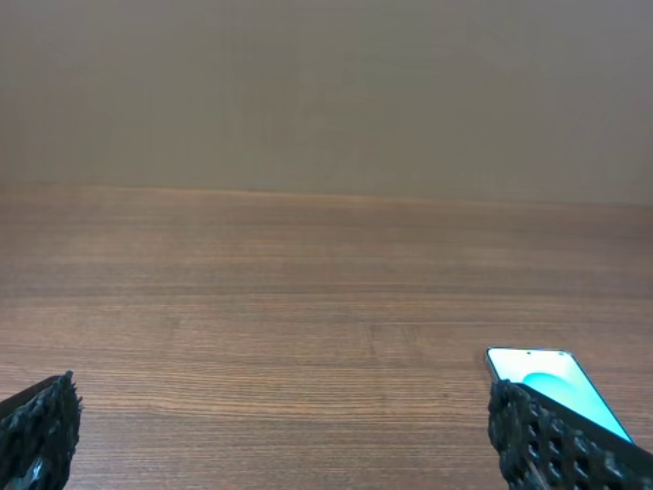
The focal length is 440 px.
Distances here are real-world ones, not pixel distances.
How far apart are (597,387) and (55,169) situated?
67.4 cm

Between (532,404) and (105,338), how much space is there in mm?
344

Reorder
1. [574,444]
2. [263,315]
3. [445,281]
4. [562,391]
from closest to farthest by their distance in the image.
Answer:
1. [574,444]
2. [562,391]
3. [263,315]
4. [445,281]

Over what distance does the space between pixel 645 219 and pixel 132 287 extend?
2.206 feet

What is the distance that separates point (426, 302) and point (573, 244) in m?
0.25

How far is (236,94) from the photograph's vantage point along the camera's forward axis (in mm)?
561

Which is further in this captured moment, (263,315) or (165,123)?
(165,123)

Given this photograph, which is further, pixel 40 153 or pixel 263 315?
pixel 40 153

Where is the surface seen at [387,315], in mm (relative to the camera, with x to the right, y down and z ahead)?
(54, 64, 407)

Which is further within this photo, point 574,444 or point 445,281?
point 445,281

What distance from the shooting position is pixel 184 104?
56.3cm

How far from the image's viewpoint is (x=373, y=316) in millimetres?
403

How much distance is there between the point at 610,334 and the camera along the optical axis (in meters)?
0.41

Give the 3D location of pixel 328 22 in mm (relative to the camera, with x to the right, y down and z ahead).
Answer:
(2, -266, 528)

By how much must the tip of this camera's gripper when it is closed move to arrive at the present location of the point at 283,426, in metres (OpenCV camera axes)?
(-0.021, 0.087, 0.197)

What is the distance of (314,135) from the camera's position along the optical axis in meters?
0.60

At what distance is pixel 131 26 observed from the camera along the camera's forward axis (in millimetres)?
512

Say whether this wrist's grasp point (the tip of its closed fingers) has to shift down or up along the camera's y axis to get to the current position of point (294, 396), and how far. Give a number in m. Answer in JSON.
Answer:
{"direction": "down", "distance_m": 0.075}

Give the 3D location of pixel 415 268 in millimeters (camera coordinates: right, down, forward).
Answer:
(94, 25, 480)

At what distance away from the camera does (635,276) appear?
19.85 inches

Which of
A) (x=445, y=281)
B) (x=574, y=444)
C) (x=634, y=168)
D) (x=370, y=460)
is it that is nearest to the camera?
(x=574, y=444)

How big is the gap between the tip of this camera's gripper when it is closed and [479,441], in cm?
24.8

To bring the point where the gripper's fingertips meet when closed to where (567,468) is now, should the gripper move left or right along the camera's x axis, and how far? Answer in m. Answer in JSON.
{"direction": "right", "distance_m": 0.049}

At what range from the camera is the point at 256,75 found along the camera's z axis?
55.2cm

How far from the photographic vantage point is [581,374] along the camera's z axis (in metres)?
0.35

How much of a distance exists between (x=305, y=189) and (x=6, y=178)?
0.43 meters

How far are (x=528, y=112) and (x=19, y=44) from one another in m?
0.66
